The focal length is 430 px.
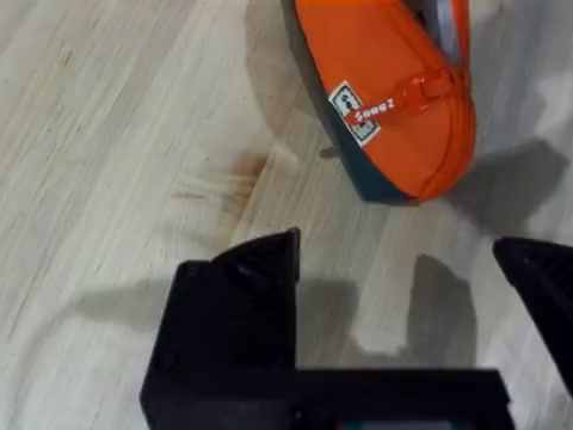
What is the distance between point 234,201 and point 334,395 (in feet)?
0.641

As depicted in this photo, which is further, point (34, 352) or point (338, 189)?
point (338, 189)

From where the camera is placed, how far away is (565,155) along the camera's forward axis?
329mm

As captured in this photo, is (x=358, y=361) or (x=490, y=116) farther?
(x=490, y=116)

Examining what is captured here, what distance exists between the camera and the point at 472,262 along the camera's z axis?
0.967ft

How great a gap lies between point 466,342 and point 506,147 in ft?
0.492

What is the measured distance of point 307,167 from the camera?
11.78 inches

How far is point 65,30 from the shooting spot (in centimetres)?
30.7

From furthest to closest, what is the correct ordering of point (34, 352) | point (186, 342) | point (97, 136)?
point (97, 136)
point (34, 352)
point (186, 342)

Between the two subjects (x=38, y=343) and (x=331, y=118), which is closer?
(x=38, y=343)

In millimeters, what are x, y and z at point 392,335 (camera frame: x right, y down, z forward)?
(67, 76, 274)

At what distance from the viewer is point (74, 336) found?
0.253 metres

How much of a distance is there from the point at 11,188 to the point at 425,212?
26.8cm

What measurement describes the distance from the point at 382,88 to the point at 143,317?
0.635 feet

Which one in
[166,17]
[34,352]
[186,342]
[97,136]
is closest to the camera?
[186,342]

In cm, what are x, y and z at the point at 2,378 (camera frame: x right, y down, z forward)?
(-15.5, 9.0, 24.3)

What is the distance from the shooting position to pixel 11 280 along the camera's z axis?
0.258m

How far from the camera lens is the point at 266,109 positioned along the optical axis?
0.308 metres

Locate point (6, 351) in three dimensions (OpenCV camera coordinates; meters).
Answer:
(-0.156, 0.076, 0.247)

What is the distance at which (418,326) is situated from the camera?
27.7 centimetres

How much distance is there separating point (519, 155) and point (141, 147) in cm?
27.4

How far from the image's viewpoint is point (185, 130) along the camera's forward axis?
29.7cm

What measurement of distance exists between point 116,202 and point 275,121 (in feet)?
0.388
